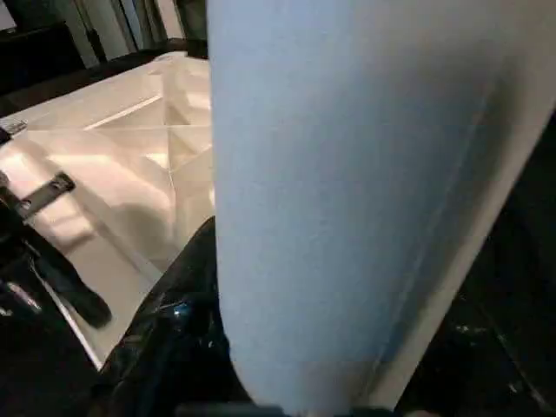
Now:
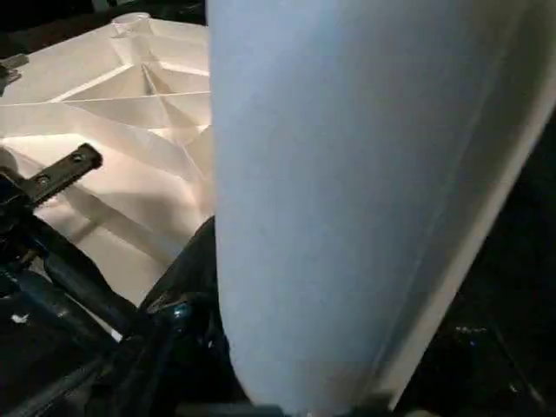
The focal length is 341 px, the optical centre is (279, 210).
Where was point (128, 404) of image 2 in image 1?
on the gripper
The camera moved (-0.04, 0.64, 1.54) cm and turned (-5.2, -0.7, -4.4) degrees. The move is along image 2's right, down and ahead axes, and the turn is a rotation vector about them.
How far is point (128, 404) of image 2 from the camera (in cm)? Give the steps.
Match in image 1: it moves with the camera, so can't triangulate
Depth by eye ≈ 5.4 cm
